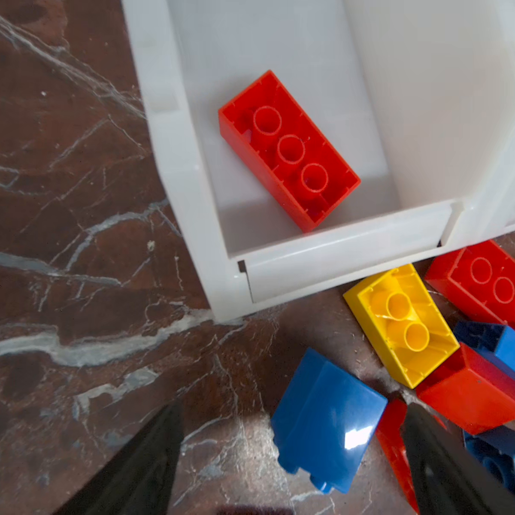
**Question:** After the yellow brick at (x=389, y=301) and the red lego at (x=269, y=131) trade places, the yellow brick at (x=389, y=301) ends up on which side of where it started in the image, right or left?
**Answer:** Left

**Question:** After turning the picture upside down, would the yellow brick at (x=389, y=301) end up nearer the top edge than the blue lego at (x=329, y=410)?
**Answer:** No

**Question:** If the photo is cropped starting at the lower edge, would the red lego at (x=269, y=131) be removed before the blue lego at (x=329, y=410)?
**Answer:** No

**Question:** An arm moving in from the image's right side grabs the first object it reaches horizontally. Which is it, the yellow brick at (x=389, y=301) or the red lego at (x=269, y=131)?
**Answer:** The yellow brick

